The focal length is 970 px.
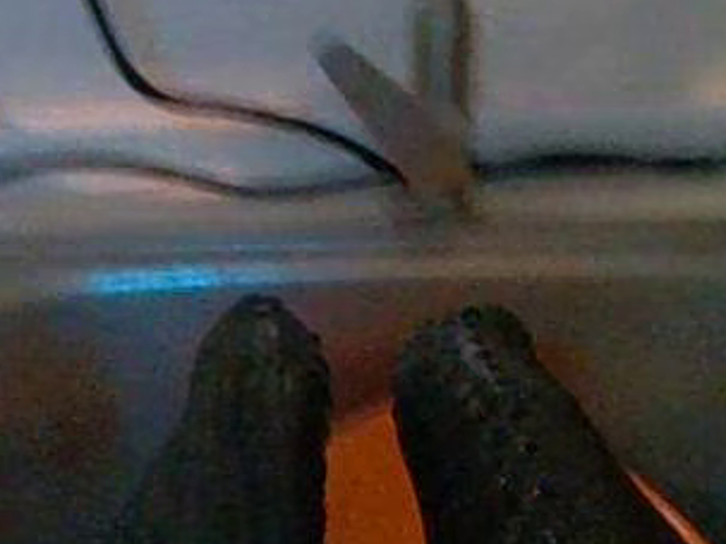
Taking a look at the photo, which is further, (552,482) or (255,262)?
(255,262)

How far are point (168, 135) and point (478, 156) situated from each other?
0.147 m

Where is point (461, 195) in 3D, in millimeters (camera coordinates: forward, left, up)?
(412, -41, 32)

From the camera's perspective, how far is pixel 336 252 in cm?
39.0

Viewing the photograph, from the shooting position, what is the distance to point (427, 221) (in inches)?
16.08

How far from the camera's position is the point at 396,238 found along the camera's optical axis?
39.7cm

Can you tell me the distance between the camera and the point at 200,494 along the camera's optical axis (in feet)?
0.226

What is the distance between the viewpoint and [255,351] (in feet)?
0.290

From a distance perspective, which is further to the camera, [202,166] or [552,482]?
[202,166]

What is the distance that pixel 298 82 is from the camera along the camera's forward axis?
440 millimetres

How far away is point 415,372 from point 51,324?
31.1 centimetres

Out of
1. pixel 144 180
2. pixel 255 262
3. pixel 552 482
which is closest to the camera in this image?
pixel 552 482

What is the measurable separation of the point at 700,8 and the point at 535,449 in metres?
0.411

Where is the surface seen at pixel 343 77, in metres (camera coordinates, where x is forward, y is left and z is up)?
(0.387, 0.008, 0.078)

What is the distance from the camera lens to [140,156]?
0.448m

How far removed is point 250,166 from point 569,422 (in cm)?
38.0

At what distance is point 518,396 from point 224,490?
27 millimetres

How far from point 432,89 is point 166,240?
12.5cm

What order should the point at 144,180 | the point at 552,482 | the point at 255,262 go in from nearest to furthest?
the point at 552,482 < the point at 255,262 < the point at 144,180

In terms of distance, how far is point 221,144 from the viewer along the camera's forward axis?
17.56 inches

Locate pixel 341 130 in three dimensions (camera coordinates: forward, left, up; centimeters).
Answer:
(44.3, 1.0, 6.5)

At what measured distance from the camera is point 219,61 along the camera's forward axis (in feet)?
1.433

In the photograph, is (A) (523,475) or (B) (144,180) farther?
(B) (144,180)
